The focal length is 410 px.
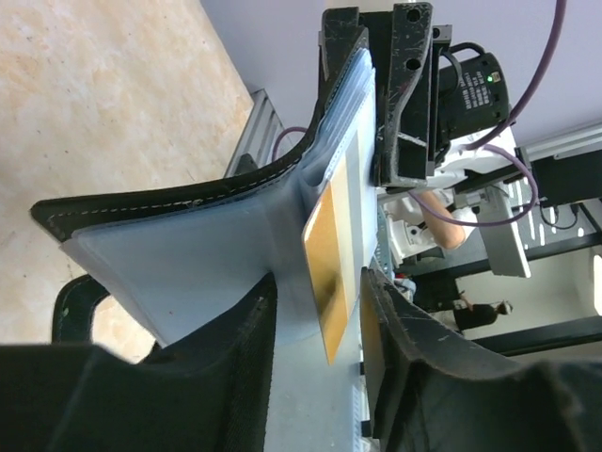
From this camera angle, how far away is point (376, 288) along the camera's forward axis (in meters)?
0.13

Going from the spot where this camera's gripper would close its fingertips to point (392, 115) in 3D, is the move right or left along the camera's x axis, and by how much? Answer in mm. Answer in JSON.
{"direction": "right", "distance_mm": 33}

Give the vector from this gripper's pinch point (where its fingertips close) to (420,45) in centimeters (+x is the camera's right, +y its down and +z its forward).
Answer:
(5.6, -11.6, 6.4)

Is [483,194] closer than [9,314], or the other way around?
[9,314]

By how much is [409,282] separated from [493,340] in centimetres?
146.1

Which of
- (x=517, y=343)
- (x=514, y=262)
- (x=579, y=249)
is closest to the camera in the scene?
(x=514, y=262)

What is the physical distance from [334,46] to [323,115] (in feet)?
0.37

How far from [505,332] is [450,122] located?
178.73 inches

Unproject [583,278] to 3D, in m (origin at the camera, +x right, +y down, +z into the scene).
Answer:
(3.023, 0.559, 4.147)

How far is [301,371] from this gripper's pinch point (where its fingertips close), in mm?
463

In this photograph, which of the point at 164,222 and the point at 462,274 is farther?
the point at 462,274

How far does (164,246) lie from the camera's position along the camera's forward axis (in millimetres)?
126

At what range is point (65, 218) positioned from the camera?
119 millimetres

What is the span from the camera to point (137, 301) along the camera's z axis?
14.3cm

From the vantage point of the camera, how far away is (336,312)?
0.477ft

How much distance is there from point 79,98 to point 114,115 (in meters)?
0.04

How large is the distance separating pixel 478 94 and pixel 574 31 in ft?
1.67

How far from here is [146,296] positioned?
142 millimetres

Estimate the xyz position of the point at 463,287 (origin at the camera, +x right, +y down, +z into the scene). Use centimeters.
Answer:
(189.3, 71.8, 462.8)

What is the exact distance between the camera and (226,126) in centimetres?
58.2

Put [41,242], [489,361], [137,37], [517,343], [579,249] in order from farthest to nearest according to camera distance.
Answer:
[579,249] → [517,343] → [137,37] → [41,242] → [489,361]

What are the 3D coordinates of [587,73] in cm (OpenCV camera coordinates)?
(49.7, -26.4, 67.2)

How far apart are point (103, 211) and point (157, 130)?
1.103 ft

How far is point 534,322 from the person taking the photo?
4.12 m

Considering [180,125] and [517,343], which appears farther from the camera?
[517,343]

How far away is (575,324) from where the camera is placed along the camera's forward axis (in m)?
3.88

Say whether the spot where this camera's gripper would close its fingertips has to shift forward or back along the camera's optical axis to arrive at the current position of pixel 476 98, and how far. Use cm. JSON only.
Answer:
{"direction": "forward", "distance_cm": 14.5}
